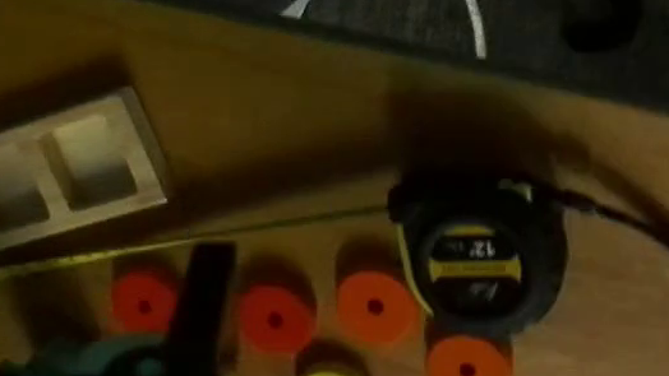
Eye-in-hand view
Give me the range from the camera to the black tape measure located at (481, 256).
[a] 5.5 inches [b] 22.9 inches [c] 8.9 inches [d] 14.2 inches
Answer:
d
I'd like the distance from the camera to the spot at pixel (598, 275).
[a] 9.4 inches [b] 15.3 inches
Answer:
b
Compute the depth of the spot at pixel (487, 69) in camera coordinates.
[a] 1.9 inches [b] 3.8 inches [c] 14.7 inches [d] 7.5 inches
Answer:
c
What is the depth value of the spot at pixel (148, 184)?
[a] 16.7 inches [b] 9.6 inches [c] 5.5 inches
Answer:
a
